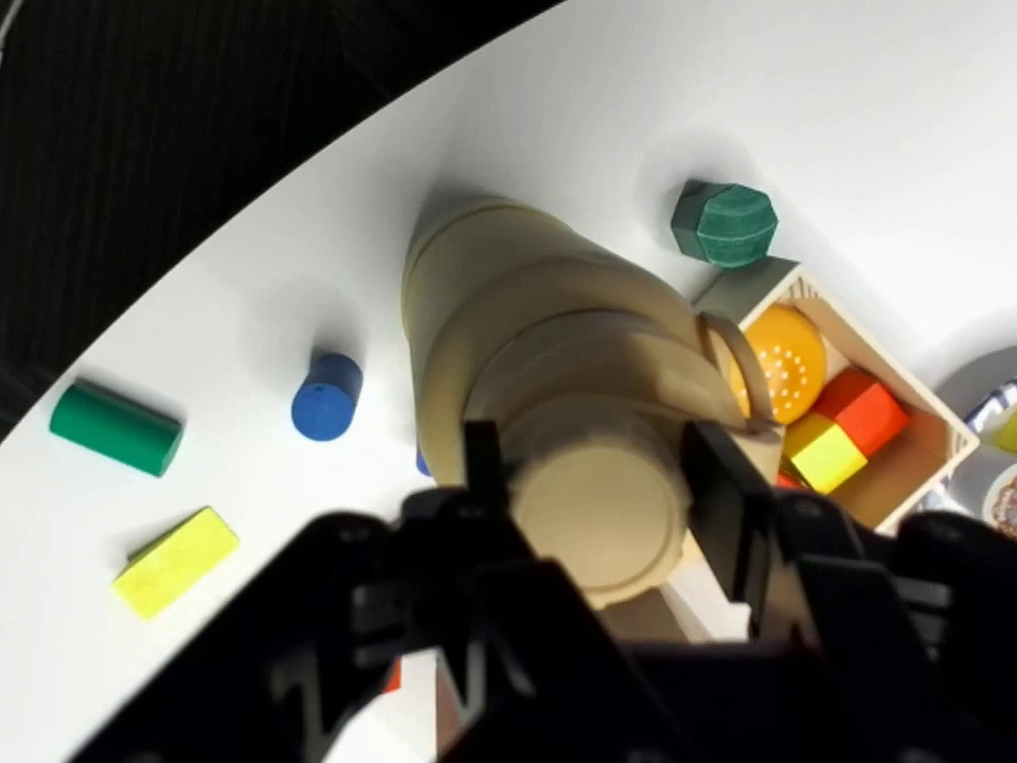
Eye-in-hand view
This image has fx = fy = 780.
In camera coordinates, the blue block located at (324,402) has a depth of 37 centimetres.
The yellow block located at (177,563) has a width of 3 centimetres.
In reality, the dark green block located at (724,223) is 5 centimetres wide.
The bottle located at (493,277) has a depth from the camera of 23 centimetres.
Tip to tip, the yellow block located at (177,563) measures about 7 centimetres.
